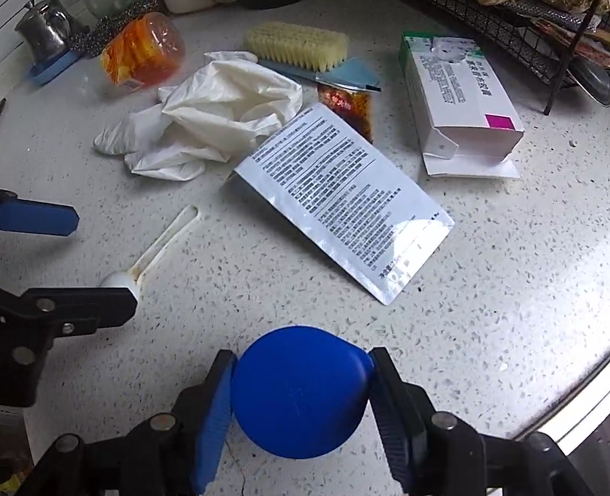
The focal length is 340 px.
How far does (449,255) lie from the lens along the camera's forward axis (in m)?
0.151

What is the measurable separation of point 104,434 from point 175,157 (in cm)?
16.8

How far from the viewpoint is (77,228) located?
0.199 m

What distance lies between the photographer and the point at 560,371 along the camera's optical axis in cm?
11.6

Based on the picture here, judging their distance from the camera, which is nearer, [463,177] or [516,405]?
[516,405]

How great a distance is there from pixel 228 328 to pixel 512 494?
5.30 inches

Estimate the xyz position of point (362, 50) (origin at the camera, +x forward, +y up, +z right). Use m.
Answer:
(0.230, 0.159, 0.046)

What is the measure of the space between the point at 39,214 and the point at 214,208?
109 mm

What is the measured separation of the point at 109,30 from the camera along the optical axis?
0.320 m

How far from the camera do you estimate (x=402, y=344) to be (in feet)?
0.449

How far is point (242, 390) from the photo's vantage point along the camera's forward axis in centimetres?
9.9

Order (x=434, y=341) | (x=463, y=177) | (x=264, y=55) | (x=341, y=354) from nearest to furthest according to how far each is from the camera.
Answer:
(x=341, y=354)
(x=434, y=341)
(x=463, y=177)
(x=264, y=55)

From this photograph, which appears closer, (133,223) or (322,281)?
(322,281)

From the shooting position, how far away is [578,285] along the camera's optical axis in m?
0.131

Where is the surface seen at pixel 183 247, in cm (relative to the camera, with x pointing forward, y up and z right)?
(17.5, 0.1, -6.7)

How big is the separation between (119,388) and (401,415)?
14.8cm

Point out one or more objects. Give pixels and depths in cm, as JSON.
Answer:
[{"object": "sauce sachet", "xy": [347, 107], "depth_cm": 19.2}, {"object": "round blue lid", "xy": [297, 391], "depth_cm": 9.7}]

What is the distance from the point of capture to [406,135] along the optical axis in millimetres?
186
